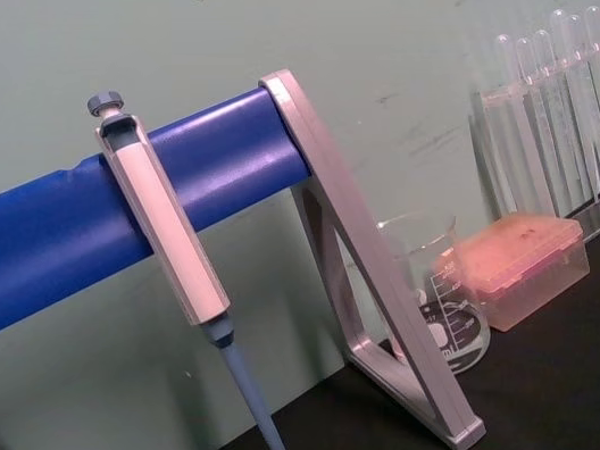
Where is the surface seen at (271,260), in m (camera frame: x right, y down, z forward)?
(-0.028, 0.035, 0.448)

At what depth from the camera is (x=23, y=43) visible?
15.09 inches

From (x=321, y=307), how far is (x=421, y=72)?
27.3cm

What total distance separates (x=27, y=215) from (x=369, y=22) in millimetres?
359

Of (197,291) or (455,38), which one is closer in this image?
(197,291)

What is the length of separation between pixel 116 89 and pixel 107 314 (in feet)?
0.666

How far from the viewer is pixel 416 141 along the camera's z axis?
0.478 metres

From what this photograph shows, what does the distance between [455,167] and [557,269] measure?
6.13 inches

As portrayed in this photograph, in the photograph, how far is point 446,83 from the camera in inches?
18.91

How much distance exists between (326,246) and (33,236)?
0.218 m

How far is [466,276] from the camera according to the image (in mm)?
375

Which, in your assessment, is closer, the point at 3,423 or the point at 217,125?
the point at 217,125

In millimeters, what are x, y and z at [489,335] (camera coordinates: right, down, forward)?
(163, 95, 383)

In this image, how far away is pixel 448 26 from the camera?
0.474m

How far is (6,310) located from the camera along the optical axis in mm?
258

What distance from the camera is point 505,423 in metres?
0.317

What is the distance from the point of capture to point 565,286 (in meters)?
0.415

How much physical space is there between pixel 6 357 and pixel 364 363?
1.035 ft

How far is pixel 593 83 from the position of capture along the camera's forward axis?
1.659ft

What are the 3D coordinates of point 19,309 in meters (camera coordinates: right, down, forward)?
(-0.157, 0.047, 0.260)
